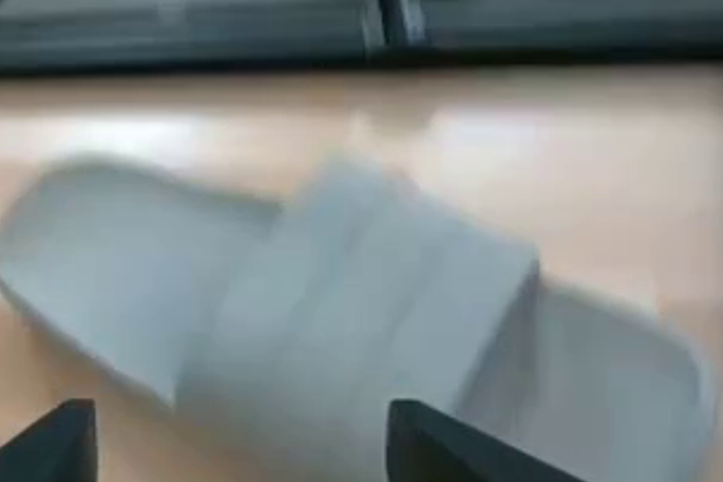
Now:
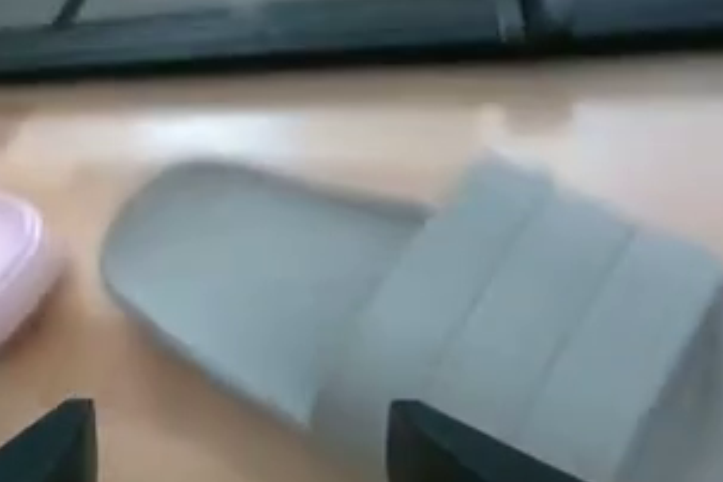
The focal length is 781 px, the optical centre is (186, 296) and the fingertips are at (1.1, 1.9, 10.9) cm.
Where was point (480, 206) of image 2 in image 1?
[327, 204]
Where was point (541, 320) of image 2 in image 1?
[378, 305]
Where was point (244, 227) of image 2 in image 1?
[127, 223]
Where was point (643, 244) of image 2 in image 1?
[468, 237]
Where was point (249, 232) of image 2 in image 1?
[132, 228]
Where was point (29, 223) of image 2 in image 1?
out of view
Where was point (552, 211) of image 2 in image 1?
[393, 208]
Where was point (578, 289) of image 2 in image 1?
[411, 278]
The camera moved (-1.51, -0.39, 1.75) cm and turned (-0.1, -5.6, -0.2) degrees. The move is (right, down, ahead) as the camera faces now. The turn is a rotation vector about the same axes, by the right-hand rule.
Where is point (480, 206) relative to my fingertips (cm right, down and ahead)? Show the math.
Same point in image 1: (327, 204)
Lens distortion: small
Corrected for the turn = (327, 204) rotated by (0.1, 5.6, 0.2) degrees = (408, 201)
Disparity in x = 408 - 480 = -72 px
Pixels from centre = 408 - 186 = 222 px
Depth = (focal length · move right - pixels from centre · move ahead) / disparity = (781 · (-1.51) - 222 · 1.75) / (-72) = (-1179.31 - 388.5) / (-72) = -1567.81 / (-72) = 21.8 cm
Right of the camera = (x - centre x) · depth / focal length = (480 - 186) · 21.8 / 781 = 8.2 cm
Down from the camera = (y - centre y) · depth / focal length = (206 - 296) · 21.8 / 781 = -2.5 cm
Offset = (right, down, depth) - fingertips = (8.2, -2.5, 21.8) - (1.1, 1.9, 10.9) = (7.1, -4.4, 10.9) cm
Between the fingers? no
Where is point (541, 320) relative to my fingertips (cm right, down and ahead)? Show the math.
Same point in image 1: (378, 305)
Lens distortion: small
Corrected for the turn = (378, 305) rotated by (0.1, 5.6, 0.2) degrees = (461, 305)
Disparity in x = 461 - 541 = -80 px
Pixels from centre = 461 - 186 = 275 px
Depth = (focal length · move right - pixels from centre · move ahead) / disparity = (781 · (-1.51) - 275 · 1.75) / (-80) = (-1179.31 - 481.25) / (-80) = -1660.56 / (-80) = 20.8 cm
Right of the camera = (x - centre x) · depth / focal length = (541 - 186) · 20.8 / 781 = 9.5 cm
Down from the camera = (y - centre y) · depth / focal length = (320 - 296) · 20.8 / 781 = 0.6 cm
Offset = (right, down, depth) - fingertips = (9.5, 0.6, 20.8) - (1.1, 1.9, 10.9) = (8.4, -1.3, 9.9) cm
Between the fingers? no
